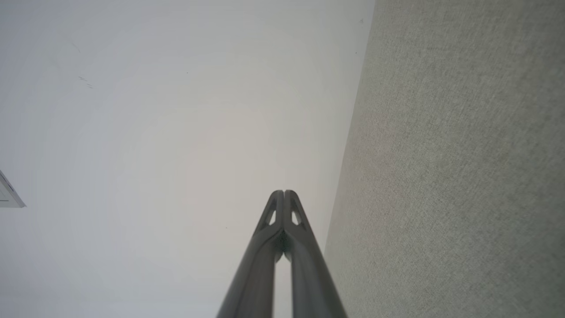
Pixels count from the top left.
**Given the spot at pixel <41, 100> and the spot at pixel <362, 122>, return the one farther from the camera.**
the spot at pixel <41, 100>

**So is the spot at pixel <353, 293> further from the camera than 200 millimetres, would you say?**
yes

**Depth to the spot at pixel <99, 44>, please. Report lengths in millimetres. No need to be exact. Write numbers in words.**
four hundred sixty-six millimetres

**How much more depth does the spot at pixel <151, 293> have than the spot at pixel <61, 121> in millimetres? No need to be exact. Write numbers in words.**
three hundred four millimetres

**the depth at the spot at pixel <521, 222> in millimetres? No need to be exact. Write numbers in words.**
one hundred eight millimetres

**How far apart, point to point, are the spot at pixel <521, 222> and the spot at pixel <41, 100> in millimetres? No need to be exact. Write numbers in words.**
eight hundred sixteen millimetres

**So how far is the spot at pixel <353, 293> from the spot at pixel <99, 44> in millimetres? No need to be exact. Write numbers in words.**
seven hundred ten millimetres

